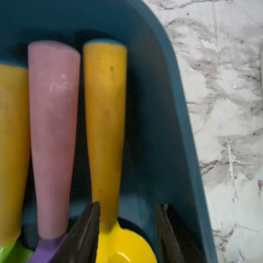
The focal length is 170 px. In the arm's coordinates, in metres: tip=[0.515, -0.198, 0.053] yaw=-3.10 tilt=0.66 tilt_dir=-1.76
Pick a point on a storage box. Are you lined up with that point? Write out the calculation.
Storage box: pixel (157, 120)
Where the gripper would land if it went straight down: (120, 196)
Gap right in the picture ~ 0.015 m
Gap up in the picture ~ 0.047 m
Picture right, in the arm's axes = (cos(yaw), sin(yaw)) = (cos(-3.10), sin(-3.10)) = (-0.999, -0.042)
Picture up, in the arm's axes = (-sin(yaw), cos(yaw)) = (0.042, -0.999)
Move = gap right * picture right + gap up * picture up = 0.015 * (-0.999, -0.042) + 0.047 * (0.042, -0.999) = (-0.013, -0.048) m
New position = tip + move = (0.515, -0.198) + (-0.013, -0.048) = (0.502, -0.246) m
Distance to move = sqrt((-0.013)**2 + (-0.048)**2) = 0.050 m
Lined up (within 0.02 m)? 0.050 >= 0.02, so no
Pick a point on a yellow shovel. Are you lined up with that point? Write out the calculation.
Yellow shovel: pixel (105, 120)
Where the gripper would land if it went straight down: (120, 196)
Gap right in the picture ~ -0.014 m
Gap up in the picture ~ 0.049 m
Picture right, in the arm's axes = (cos(yaw), sin(yaw)) = (cos(-3.10), sin(-3.10)) = (-0.999, -0.042)
Picture up, in the arm's axes = (-sin(yaw), cos(yaw)) = (0.042, -0.999)
Move = gap right * picture right + gap up * picture up = -0.014 * (-0.999, -0.042) + 0.049 * (0.042, -0.999) = (0.016, -0.048) m
New position = tip + move = (0.515, -0.198) + (0.016, -0.048) = (0.531, -0.246) m
Distance to move = sqrt(0.016**2 + (-0.048)**2) = 0.051 m
Lined up (within 0.02 m)? 0.051 >= 0.02, so no
